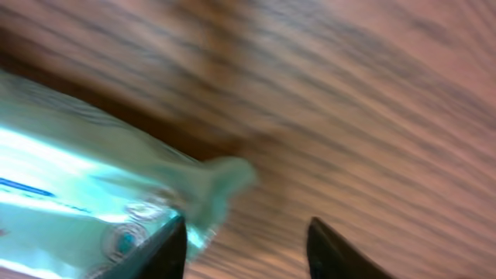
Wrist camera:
What distance separates the teal packet at 97,183 from the camera? I need it in inches. Reply in plain English.
Answer: Estimated at 3.7 inches.
How should I move, left or right, to get my gripper in line with the teal packet at 97,183? Reply in plain English.
Answer: Confirmed: left.
Is the teal packet at 97,183 higher or lower than the gripper's aim point in the wrist camera, and by what distance? I need it in inches. Reply in plain English.
Answer: Estimate: 0.6 inches up.
